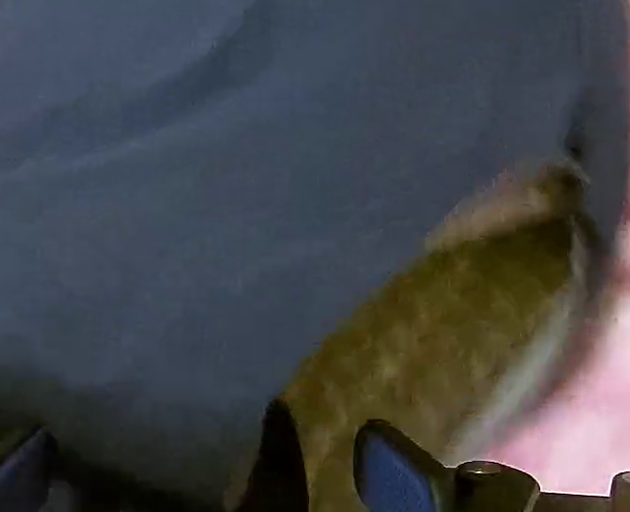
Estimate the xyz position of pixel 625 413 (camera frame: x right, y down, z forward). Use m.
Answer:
(0.083, 0.041, 0.173)

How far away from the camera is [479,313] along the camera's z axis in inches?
7.63

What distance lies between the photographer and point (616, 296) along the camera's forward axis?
0.192 m

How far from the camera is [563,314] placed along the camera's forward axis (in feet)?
0.629

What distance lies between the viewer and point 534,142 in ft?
0.639

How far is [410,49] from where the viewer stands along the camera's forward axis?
23.7 cm

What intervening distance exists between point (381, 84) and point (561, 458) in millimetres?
128

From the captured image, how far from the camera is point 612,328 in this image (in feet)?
0.614

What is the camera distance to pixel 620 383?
0.178 metres

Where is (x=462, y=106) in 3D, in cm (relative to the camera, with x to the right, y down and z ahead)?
(4.5, -4.5, 21.2)

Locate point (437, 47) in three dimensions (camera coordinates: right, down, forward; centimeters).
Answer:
(4.3, -6.9, 23.4)

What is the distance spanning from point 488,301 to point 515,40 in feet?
0.302

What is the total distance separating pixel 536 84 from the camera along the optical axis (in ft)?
0.690

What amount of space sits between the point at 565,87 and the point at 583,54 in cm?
2.0

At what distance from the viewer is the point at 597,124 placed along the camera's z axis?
0.205 metres
